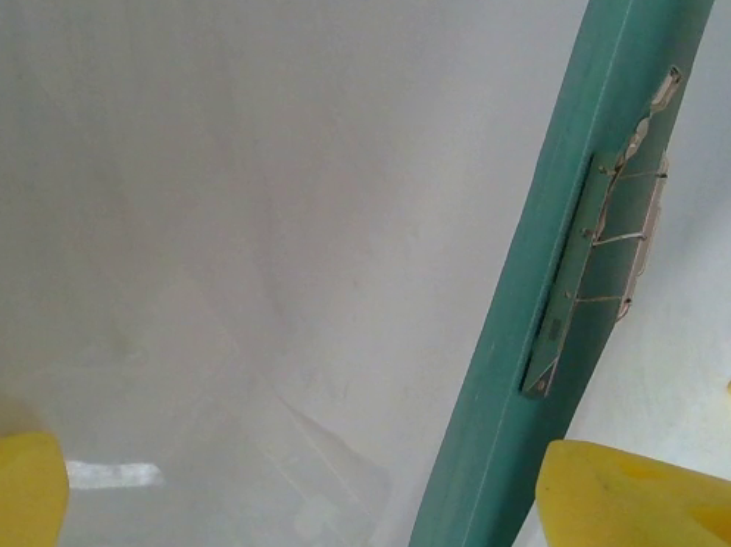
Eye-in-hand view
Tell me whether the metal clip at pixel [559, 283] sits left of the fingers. No
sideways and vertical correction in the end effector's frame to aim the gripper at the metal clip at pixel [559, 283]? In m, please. Go 0.100 m to the right and 0.037 m down.
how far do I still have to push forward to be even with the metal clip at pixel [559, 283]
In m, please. Looks like 0.131 m.
